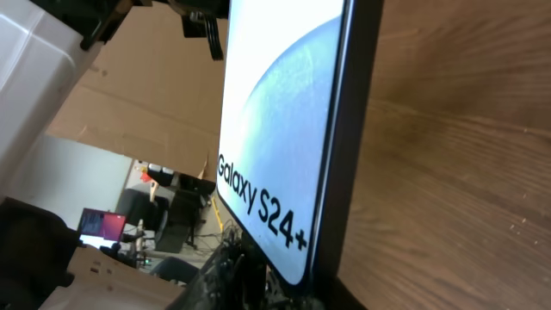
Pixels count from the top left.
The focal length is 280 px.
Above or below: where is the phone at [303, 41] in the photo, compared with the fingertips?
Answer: Above
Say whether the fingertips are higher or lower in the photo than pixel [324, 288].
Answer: Higher
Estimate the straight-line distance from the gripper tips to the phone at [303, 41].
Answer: Approx. 6.9 centimeters
